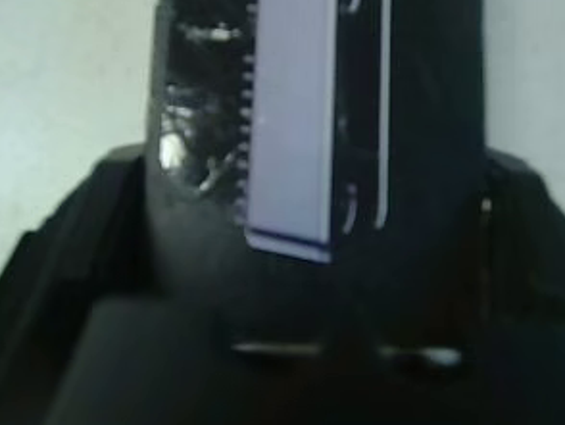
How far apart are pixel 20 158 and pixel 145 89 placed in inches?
1.06

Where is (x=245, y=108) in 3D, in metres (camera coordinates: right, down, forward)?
(-0.006, -0.017, 0.094)

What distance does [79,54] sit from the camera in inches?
4.49

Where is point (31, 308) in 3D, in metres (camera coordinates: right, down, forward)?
(-0.033, 0.013, 0.077)

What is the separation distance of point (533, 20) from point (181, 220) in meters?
0.088

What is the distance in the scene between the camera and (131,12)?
0.116m

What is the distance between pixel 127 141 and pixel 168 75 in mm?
20

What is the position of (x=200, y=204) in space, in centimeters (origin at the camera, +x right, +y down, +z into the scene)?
(-1.3, -0.1, 9.3)

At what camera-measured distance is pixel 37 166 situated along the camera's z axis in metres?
0.110

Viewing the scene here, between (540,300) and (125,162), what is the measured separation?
7.2 cm

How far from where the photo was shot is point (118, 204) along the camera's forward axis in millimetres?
94

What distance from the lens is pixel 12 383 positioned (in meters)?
0.069

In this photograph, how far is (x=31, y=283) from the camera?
0.081 metres

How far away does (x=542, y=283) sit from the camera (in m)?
0.078

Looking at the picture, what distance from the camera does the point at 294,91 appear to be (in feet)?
0.307

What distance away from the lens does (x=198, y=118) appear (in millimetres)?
95
